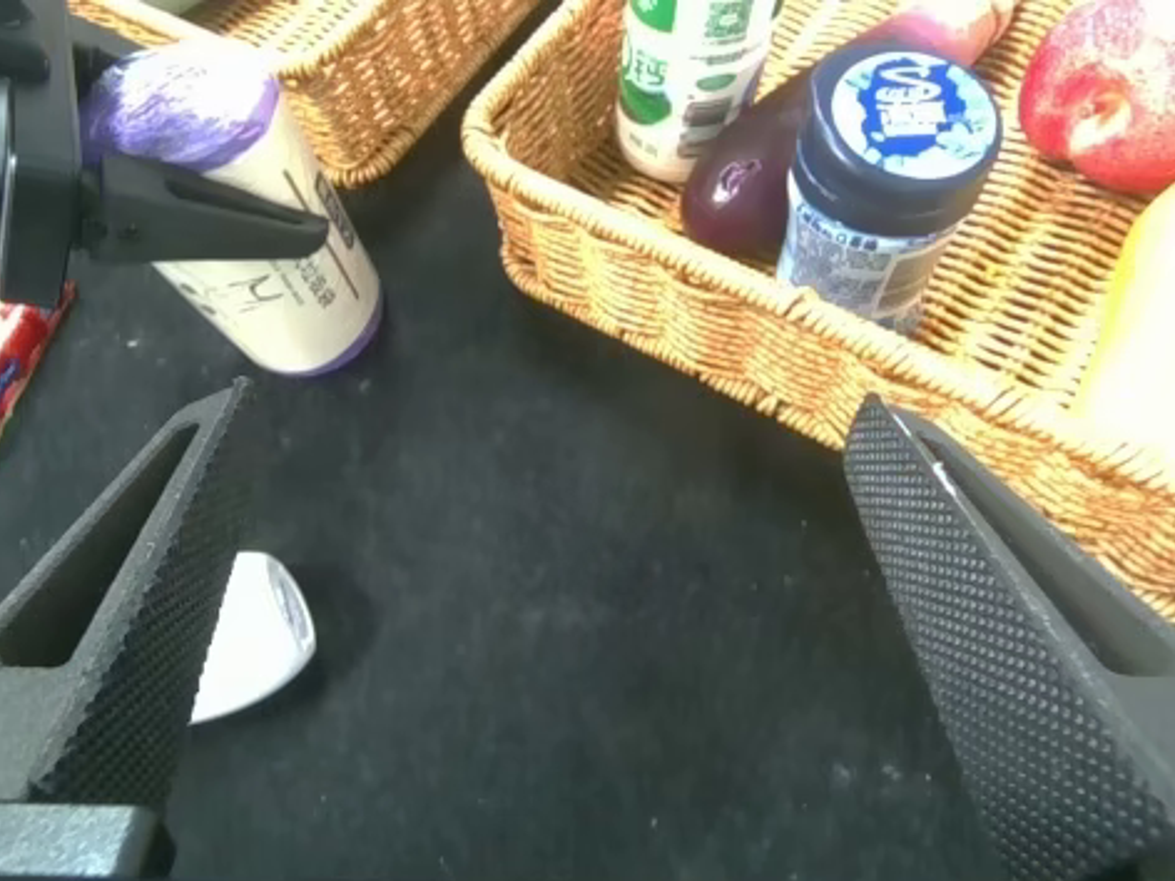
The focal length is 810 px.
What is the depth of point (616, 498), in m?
0.276
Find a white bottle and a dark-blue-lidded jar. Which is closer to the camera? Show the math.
White bottle: at (693, 51), depth ≈ 25.6 cm
Dark-blue-lidded jar: at (899, 145), depth ≈ 20.1 cm
Compare the depths: 20.1 < 25.6
Closer: dark-blue-lidded jar
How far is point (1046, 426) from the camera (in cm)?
19.0
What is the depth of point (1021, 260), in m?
0.278
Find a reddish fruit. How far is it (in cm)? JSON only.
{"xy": [1158, 83], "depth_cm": 23.7}
